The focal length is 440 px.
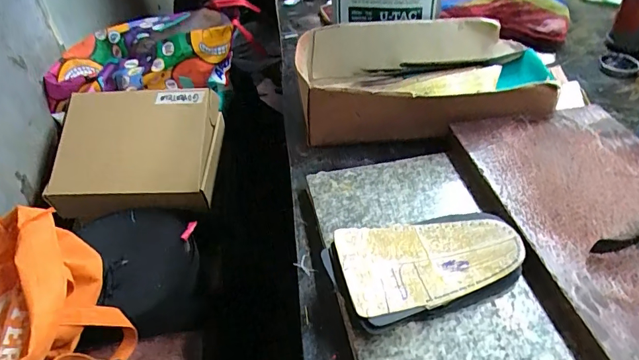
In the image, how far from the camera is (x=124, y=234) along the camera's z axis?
69.9cm

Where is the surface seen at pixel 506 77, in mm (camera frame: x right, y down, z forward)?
(231, -127, 541)

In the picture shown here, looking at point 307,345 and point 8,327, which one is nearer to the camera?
point 307,345

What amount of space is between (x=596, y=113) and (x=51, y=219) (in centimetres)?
66.8

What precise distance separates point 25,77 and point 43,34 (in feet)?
0.403

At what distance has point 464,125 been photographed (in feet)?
1.571

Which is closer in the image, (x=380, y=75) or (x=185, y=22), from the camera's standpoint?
(x=380, y=75)

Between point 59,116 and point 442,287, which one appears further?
point 59,116

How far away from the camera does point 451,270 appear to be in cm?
35.0

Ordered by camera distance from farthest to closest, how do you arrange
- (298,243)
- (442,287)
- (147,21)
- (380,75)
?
(147,21) > (380,75) > (298,243) > (442,287)

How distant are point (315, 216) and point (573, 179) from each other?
0.245m

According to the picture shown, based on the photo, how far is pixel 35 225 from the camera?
0.530 metres

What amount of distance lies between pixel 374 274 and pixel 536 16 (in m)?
0.562

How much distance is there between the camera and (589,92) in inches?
23.03

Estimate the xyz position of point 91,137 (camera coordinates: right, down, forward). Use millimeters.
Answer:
(-452, -85, 868)

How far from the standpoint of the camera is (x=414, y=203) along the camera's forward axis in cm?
42.9

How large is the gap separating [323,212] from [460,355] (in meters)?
0.175

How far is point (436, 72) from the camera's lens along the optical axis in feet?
1.874

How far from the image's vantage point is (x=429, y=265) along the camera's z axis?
35.6cm

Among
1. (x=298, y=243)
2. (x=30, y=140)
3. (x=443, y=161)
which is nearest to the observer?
(x=298, y=243)

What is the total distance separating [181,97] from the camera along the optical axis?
2.677ft

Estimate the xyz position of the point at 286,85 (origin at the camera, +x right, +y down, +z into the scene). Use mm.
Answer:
(-48, -138, 637)

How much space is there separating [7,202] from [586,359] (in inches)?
32.27
